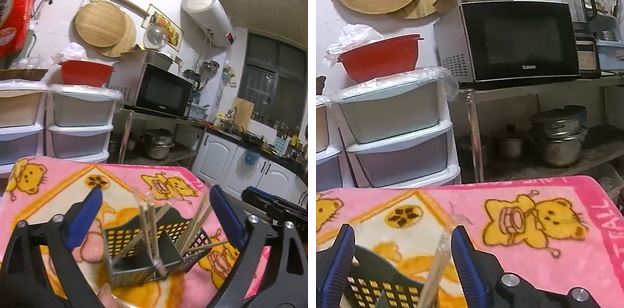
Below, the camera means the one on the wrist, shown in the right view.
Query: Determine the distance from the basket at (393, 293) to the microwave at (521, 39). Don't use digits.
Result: thirty inches
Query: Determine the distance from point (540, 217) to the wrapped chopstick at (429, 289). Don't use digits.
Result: fourteen inches
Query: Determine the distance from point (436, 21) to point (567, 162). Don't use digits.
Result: thirty-two inches
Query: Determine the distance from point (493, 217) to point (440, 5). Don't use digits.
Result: thirty-one inches
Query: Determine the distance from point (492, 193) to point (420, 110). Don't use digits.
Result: thirteen inches
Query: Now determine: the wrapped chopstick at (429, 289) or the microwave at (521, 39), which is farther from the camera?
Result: the microwave
